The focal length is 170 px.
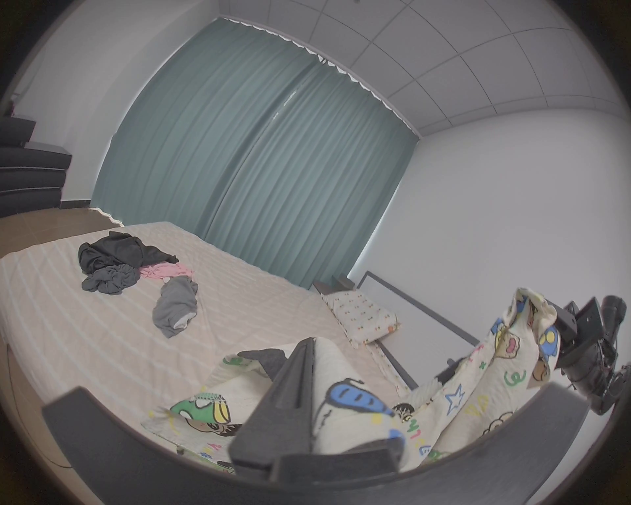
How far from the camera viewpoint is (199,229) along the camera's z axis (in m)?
1.520

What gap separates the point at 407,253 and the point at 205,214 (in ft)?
6.418

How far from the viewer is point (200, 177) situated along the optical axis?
55.87 inches

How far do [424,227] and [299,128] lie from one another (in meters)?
1.573

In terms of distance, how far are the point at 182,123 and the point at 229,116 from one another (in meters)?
0.520

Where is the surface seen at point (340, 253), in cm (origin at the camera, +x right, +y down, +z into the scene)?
(32.0, 1.9, 202.7)

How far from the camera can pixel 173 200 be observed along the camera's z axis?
1.401 metres

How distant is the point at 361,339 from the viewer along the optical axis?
1051 millimetres

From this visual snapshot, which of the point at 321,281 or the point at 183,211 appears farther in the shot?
the point at 321,281

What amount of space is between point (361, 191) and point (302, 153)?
0.792 m

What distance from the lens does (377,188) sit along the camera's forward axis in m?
1.927

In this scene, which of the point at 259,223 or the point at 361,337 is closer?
the point at 361,337

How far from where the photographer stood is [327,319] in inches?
47.44

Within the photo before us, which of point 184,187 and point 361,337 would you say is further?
point 184,187

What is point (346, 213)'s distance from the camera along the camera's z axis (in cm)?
191.3

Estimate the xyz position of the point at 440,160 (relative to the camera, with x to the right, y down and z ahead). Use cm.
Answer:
(135.8, -98.6, 143.5)

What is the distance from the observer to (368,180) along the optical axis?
73.82 inches

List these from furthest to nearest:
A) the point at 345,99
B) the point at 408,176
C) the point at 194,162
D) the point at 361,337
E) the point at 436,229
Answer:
the point at 408,176
the point at 345,99
the point at 194,162
the point at 436,229
the point at 361,337

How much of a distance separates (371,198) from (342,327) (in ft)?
4.926

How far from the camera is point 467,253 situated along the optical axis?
89.1cm

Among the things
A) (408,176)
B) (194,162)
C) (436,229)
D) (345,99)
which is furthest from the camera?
(408,176)

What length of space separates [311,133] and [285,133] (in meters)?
0.280

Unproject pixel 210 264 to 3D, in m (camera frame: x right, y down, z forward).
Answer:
(-0.695, 0.081, 1.028)
